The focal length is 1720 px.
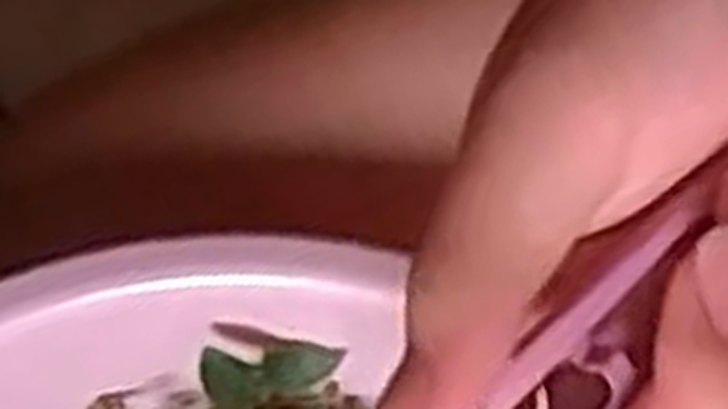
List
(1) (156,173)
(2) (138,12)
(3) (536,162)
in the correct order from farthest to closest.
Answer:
(2) (138,12) > (1) (156,173) > (3) (536,162)

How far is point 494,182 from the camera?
9.43 inches

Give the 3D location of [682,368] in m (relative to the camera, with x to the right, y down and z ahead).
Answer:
(0.044, 0.023, 0.235)

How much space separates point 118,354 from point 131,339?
0.011 metres

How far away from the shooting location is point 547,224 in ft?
0.784

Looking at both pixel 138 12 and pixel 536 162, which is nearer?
pixel 536 162

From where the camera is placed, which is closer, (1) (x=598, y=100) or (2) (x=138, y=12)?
(1) (x=598, y=100)

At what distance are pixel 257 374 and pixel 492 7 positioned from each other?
12.4 cm

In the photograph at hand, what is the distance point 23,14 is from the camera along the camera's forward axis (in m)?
1.074

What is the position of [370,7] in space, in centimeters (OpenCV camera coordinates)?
(0.2, -5.7, 49.7)

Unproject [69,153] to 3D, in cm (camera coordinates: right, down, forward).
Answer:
(-8.3, -1.4, 50.0)

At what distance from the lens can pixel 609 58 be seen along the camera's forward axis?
24.1 cm

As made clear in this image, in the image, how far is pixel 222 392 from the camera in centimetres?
48.4

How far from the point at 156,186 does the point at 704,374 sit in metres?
0.286

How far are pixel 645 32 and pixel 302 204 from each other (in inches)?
10.26

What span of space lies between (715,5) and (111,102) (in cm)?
28.7

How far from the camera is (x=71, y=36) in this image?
3.558ft

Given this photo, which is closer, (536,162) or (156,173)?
(536,162)

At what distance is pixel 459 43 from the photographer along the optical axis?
48.9 centimetres

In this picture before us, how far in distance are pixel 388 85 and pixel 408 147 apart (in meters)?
0.018

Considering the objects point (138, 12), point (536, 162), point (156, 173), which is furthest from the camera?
point (138, 12)

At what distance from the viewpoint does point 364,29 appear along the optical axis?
49.6 centimetres

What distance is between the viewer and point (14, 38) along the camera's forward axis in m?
1.076
